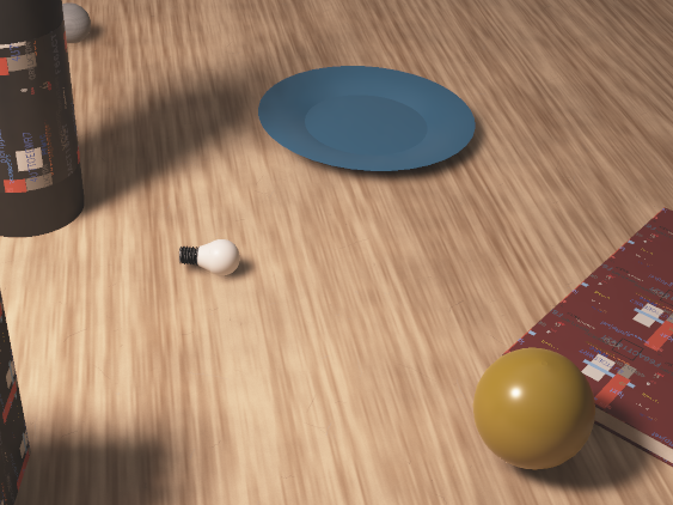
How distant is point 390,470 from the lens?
1.929ft

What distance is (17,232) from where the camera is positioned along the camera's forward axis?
752 millimetres

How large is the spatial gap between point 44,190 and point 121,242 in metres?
0.07

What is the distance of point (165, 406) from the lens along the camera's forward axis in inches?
24.44

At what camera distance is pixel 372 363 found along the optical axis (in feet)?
2.18

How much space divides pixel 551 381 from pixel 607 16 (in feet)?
2.42

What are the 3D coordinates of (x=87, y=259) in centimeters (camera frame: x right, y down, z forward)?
(-18.3, 0.5, 73.8)

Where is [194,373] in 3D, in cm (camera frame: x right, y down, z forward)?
(-9.2, 7.9, 64.6)

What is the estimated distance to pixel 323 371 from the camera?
65.4 cm

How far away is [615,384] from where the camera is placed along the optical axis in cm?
63.8

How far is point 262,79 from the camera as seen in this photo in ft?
3.25

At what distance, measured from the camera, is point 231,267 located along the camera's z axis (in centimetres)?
71.8

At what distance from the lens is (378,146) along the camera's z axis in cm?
88.8

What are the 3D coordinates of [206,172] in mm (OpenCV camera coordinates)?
(-110, -67, 844)
